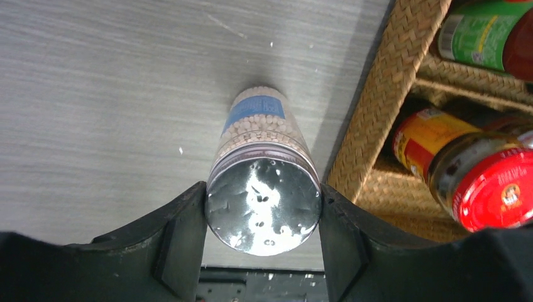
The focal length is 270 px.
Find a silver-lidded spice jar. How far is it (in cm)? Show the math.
Position in the image: (263, 204)
Edge pixels: (216, 157), (319, 188)
Size in pixels = sqrt((319 - 216)^2 + (188 - 157)^2) = 108 px
Real size: about 5.0 cm
Depth = focal length * real size / size in pixels = 270 * 5.0 / 108 = 12.5 cm
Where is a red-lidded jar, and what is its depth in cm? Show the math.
Position in the image: (472, 163)
Edge pixels: (447, 211), (480, 129)
Size in pixels = sqrt((480 - 447)^2 + (211 - 129)^2) = 88 px
Real size: about 6.1 cm
Depth = focal length * real size / size in pixels = 270 * 6.1 / 88 = 18.7 cm
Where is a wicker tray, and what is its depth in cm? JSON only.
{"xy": [410, 73], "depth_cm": 20.8}
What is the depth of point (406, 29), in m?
0.216
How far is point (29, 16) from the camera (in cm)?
21.2
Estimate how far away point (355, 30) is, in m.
0.246
